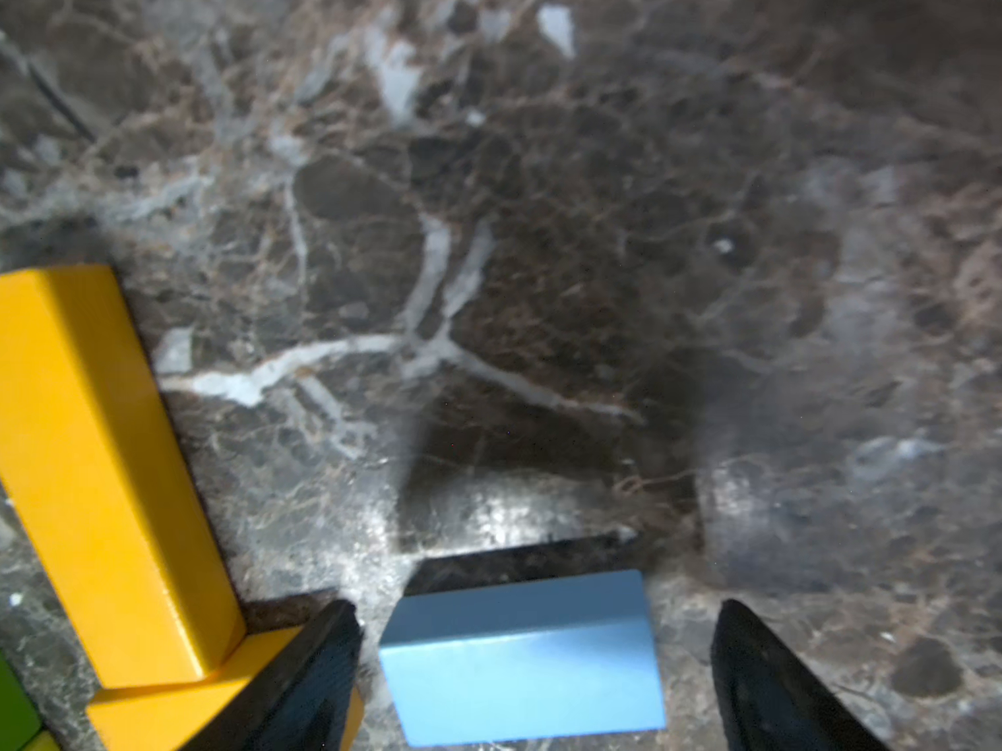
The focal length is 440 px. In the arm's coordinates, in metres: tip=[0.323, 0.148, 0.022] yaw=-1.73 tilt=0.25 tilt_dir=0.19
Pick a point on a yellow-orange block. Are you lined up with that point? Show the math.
Yellow-orange block: pixel (33, 337)
Spot straight below the gripper: (534, 614)
Gap right in the picture ≈ -0.094 m
Gap up in the picture ≈ 0.056 m
Picture right, in the arm's axes = (cos(yaw), sin(yaw)) = (cos(-1.73), sin(-1.73)) = (-0.159, -0.987)
Picture up, in the arm's axes = (-sin(yaw), cos(yaw)) = (0.987, -0.159)
Move = gap right · picture right + gap up · picture up = -0.094 · (-0.159, -0.987) + 0.056 · (0.987, -0.159) = (0.070, 0.084) m
Target = tip + move = (0.323, 0.148) + (0.070, 0.084) = (0.393, 0.232) m
Length of the move = √(0.070² + 0.084²) = 0.109 m
Lined up (within 0.02 m)? 0.109 ≥ 0.02, so no
